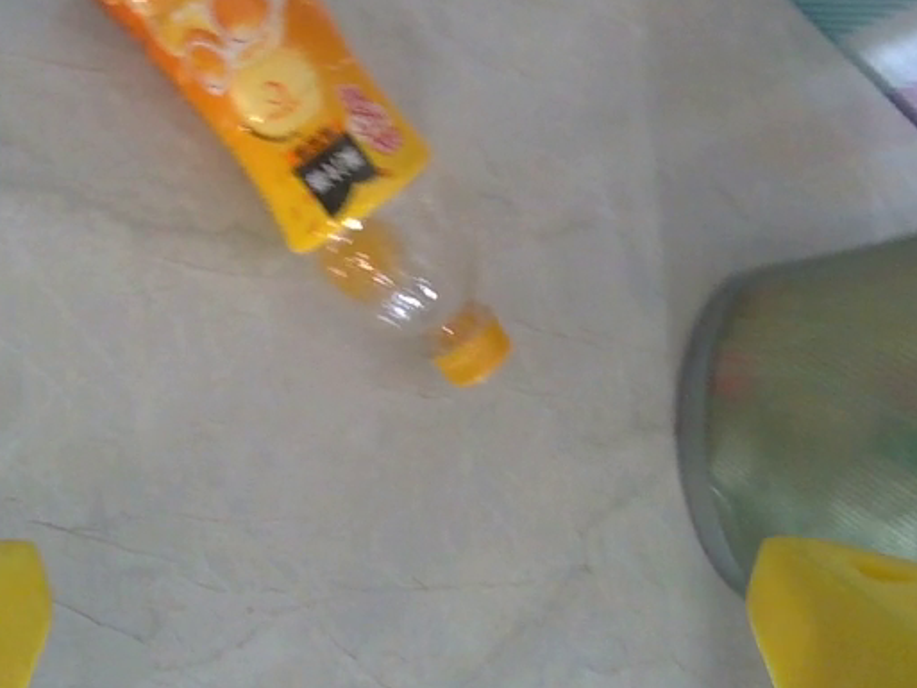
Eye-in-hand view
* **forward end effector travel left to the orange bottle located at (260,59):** 16.7cm
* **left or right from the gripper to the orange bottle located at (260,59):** left
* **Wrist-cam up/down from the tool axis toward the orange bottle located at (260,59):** up
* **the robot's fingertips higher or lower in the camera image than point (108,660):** higher
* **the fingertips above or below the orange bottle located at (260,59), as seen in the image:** below
